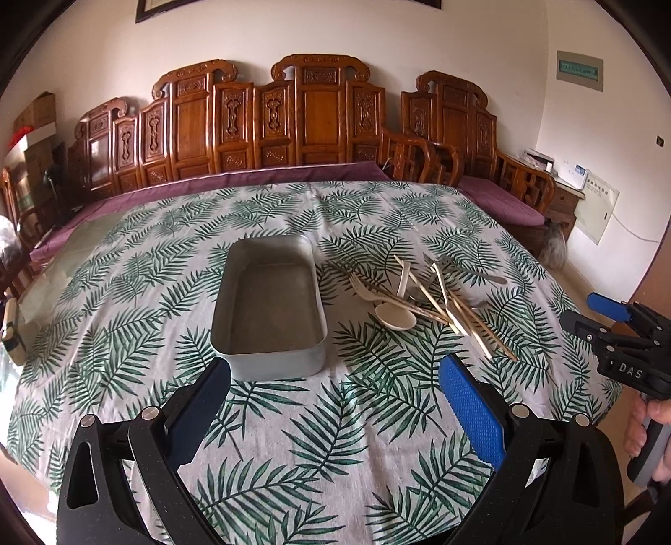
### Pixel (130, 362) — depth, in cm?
Approximately 25.0 cm

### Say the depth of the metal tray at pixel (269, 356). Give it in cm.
Approximately 22.9 cm

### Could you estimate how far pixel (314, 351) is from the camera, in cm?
Approximately 23.9 cm

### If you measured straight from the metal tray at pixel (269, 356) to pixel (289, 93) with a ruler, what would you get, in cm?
Approximately 134.6 cm

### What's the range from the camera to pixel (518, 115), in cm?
Approximately 120.0 cm

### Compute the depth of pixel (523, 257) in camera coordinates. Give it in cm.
Approximately 48.2 cm

